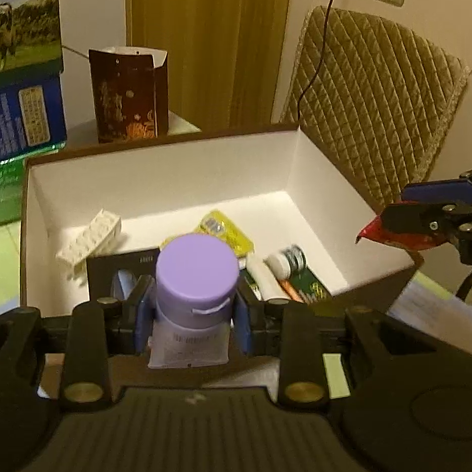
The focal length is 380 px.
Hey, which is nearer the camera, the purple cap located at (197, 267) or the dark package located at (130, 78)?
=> The purple cap.
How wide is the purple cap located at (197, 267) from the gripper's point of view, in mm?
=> 26 mm.
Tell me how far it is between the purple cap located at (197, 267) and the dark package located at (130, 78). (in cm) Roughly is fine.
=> 45 cm.
